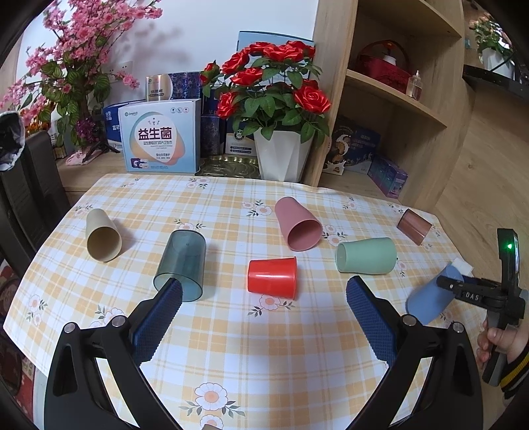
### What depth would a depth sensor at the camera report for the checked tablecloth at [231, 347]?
I'd say 22.2 centimetres.

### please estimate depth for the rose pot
About 50.6 centimetres from the camera.

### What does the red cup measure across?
6.7 centimetres or so.

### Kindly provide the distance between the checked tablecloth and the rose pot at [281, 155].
My estimate is 44.3 centimetres.

